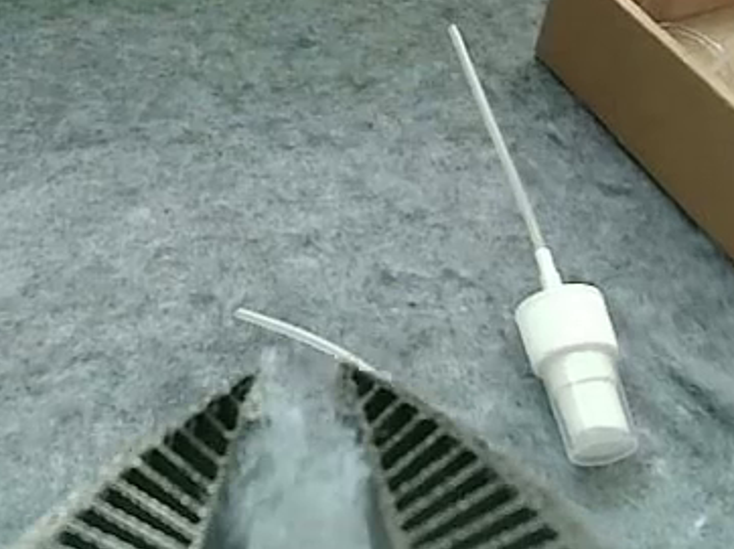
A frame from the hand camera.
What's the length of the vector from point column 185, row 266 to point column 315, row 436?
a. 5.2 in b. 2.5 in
a.
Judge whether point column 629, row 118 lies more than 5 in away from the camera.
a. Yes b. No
a.
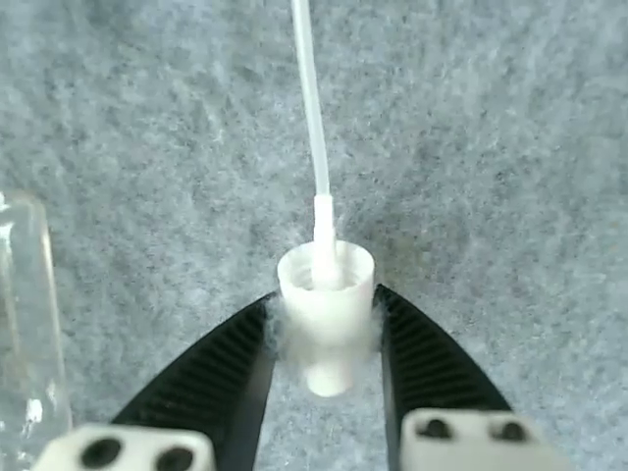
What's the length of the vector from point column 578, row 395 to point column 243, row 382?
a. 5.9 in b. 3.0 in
a.
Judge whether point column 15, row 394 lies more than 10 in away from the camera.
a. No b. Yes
a.
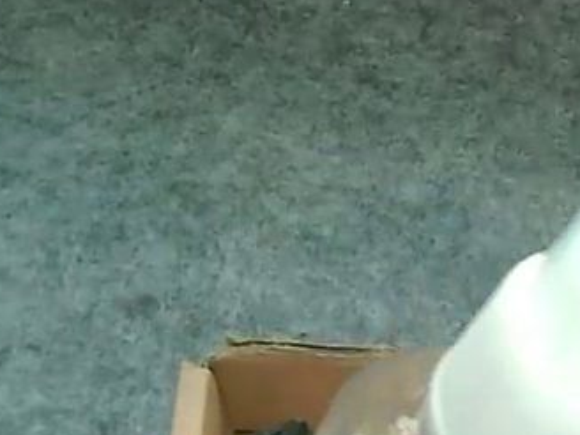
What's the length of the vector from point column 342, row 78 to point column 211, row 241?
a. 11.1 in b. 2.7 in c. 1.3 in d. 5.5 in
b.
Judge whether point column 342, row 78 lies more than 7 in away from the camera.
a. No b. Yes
b.
